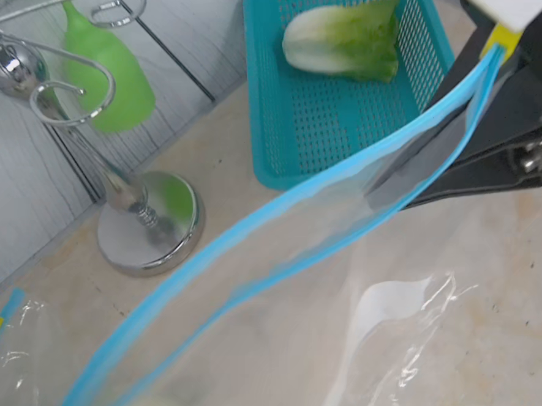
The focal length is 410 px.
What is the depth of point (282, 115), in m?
0.61
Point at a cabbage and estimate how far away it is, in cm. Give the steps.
Location: (339, 41)
Opposite edges: (283, 38), (396, 39)
Size in the image = √((396 − 283)² + (39 − 38)²) = 113 px
True size ≈ 15.8 cm
Distance = focal length × true size ÷ size in the image = 410 × 15.8 ÷ 113 = 57.3 cm
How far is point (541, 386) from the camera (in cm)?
42.6
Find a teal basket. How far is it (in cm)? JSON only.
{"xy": [318, 118], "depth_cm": 60.2}
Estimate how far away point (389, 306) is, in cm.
47.9
